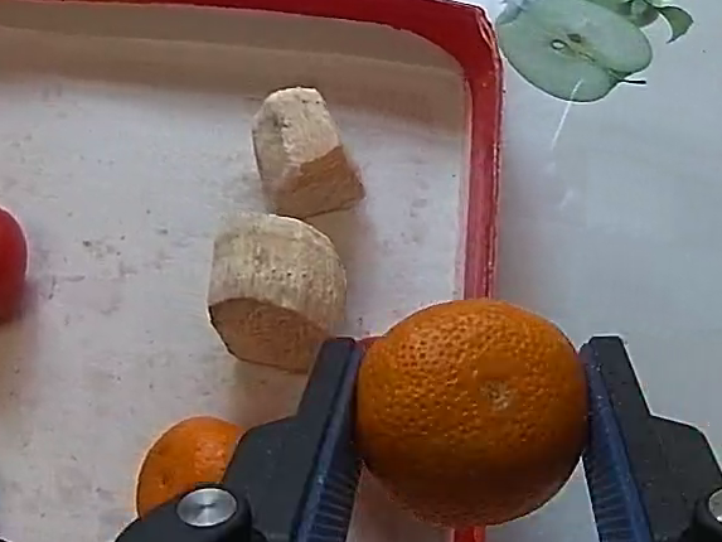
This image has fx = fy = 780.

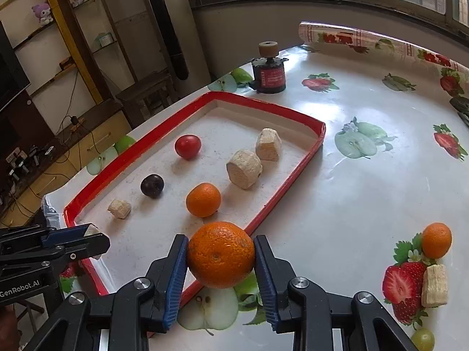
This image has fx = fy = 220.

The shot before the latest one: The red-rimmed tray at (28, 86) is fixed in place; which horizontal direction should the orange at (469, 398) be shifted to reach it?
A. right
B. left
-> B
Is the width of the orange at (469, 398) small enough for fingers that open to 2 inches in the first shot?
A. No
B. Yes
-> B
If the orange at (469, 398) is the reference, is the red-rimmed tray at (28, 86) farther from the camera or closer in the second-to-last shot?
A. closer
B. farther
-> B
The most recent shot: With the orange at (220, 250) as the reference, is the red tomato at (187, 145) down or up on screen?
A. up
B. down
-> A
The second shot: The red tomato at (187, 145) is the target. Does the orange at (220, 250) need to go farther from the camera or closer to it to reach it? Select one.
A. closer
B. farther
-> B
